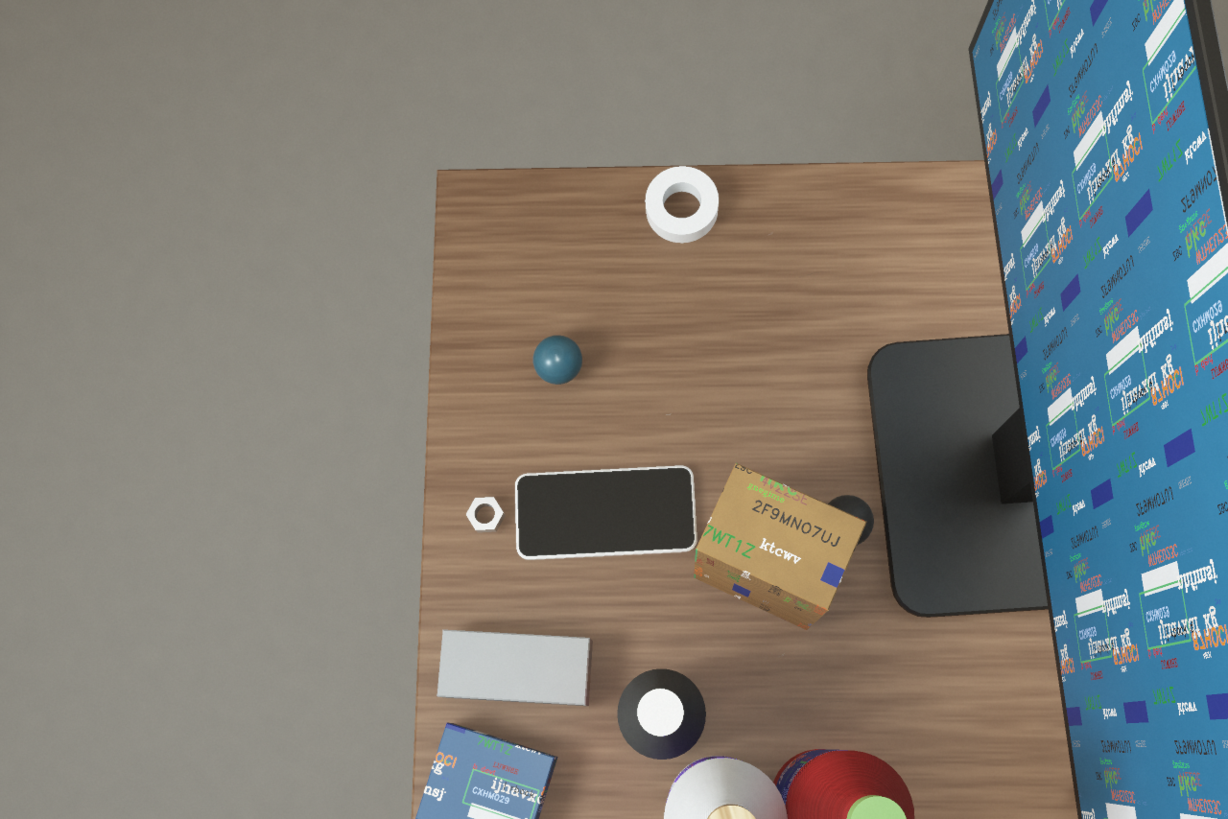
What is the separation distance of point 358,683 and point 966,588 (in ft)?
3.56

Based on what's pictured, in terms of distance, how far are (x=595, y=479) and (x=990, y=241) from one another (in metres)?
0.38

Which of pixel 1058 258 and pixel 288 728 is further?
pixel 288 728

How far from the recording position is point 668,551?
3.397 feet

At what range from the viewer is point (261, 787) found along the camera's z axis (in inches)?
72.16

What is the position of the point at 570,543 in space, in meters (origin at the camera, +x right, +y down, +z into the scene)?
(-0.034, 0.105, 1.039)

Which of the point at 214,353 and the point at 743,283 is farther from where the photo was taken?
the point at 214,353

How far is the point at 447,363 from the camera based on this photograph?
3.574 feet

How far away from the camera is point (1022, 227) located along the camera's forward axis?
0.88m

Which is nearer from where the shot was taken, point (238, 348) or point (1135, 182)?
point (1135, 182)

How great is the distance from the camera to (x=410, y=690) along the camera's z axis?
185.5 cm

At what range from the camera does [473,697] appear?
0.99 meters

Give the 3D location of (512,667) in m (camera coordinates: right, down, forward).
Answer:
(-0.076, 0.194, 0.993)

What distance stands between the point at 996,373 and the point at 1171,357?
1.356ft

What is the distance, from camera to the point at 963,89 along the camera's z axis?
2.04 m

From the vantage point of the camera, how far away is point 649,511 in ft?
3.42

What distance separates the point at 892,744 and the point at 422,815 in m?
0.35
